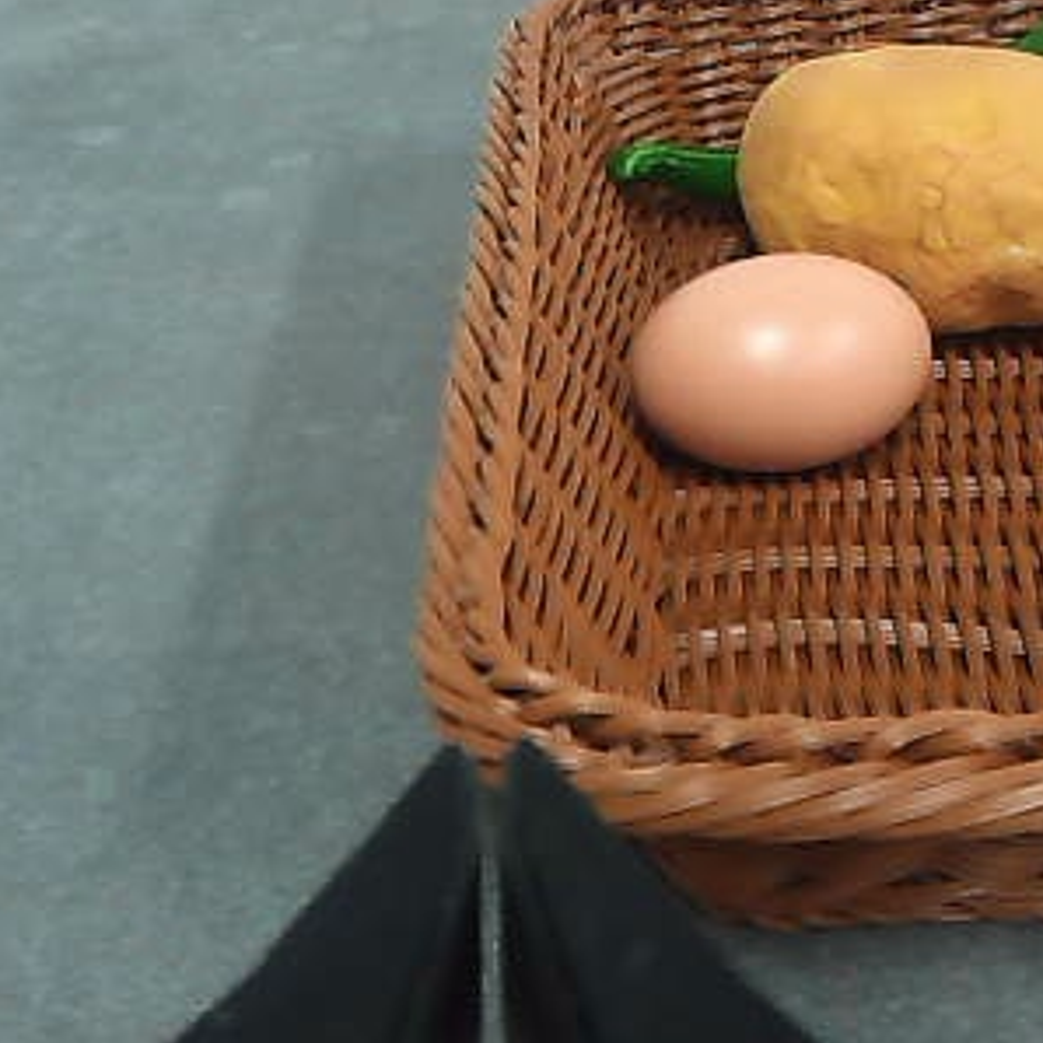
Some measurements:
**In photo terms, if a rope tied to the egg at (778, 358) is pulled rightwards, does the egg at (778, 358) move away from the centre or toward the centre?**
away from the centre

**Asked which side of the egg at (778, 358) the lumpy yellow-brown potato is on, which answer would be the truth, left or right?**
right

**Reading the picture upward from its lower edge, which comes last, the egg at (778, 358) or the lumpy yellow-brown potato?**
the lumpy yellow-brown potato

**For someone standing behind the camera and looking the same way, is the lumpy yellow-brown potato to their right or left?**
right

